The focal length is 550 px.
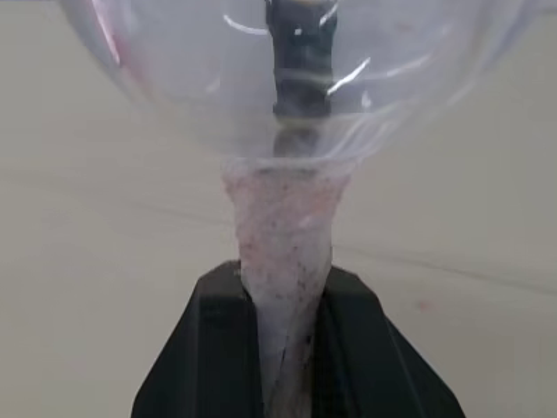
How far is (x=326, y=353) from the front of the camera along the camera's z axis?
0.235ft

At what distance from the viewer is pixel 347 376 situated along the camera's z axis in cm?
6.6

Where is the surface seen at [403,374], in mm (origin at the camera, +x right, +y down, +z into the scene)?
(15, 20, 68)

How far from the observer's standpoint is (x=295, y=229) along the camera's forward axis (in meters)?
0.08

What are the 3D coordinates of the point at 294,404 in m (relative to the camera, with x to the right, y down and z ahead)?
(0.002, 0.028, 0.079)

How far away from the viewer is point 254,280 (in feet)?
0.25

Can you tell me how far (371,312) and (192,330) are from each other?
24 mm

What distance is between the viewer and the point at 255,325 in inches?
2.80

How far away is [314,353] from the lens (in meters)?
0.08

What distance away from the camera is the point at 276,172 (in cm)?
8.3

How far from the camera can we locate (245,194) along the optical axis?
0.08 metres

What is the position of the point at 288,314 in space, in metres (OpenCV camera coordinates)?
(0.001, 0.015, 0.077)

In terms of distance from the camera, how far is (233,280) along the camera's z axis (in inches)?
3.07
